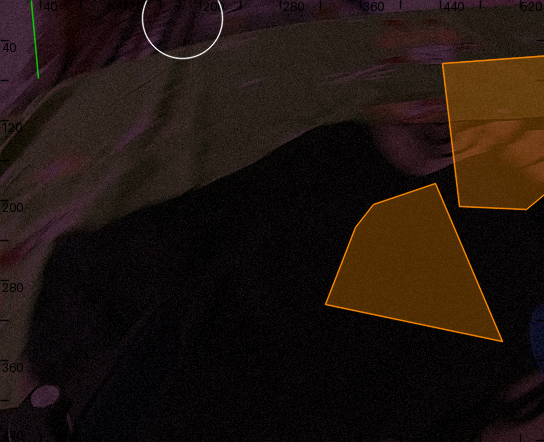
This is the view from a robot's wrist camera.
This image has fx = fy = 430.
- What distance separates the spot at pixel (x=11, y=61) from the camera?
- The camera is 949 mm from the spot at pixel (x=11, y=61).
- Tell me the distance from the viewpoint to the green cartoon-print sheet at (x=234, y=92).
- Looks like 408 mm.
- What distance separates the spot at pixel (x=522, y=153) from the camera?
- Close to 244 mm.
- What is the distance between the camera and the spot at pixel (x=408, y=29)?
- It's about 468 mm away.
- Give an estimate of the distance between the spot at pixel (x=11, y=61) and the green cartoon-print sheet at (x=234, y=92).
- My estimate is 923 mm.
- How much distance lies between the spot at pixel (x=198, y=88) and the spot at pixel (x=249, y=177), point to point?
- Best guess: 204 mm.
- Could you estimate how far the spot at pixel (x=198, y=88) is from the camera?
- That's 430 mm.
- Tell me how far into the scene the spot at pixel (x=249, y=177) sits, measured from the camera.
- Roughly 271 mm from the viewpoint.
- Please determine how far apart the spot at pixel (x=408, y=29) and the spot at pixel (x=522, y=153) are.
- About 295 mm.
